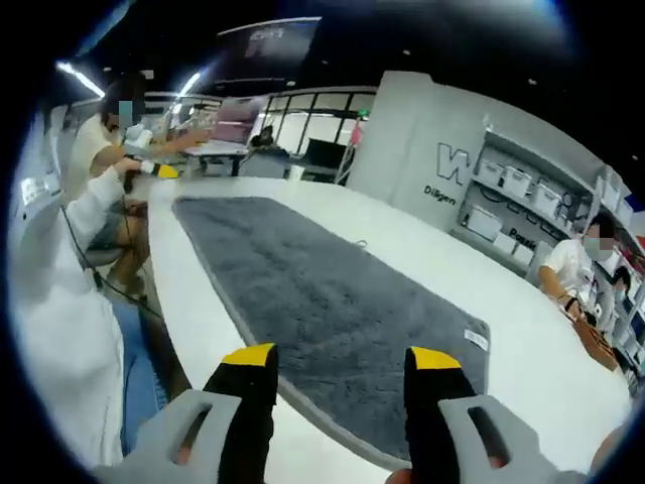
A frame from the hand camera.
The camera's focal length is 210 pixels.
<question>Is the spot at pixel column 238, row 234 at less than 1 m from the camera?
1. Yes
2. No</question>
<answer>1</answer>
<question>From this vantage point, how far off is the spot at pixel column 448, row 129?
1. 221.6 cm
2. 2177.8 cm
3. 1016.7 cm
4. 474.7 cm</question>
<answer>1</answer>
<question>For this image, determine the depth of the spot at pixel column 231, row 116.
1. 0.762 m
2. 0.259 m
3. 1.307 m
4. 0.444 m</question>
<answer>1</answer>
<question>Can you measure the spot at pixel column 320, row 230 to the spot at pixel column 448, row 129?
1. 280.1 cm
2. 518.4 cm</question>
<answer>1</answer>
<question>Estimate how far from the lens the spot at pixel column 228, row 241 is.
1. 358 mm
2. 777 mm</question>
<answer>1</answer>
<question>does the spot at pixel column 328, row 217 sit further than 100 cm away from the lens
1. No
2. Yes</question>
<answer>1</answer>
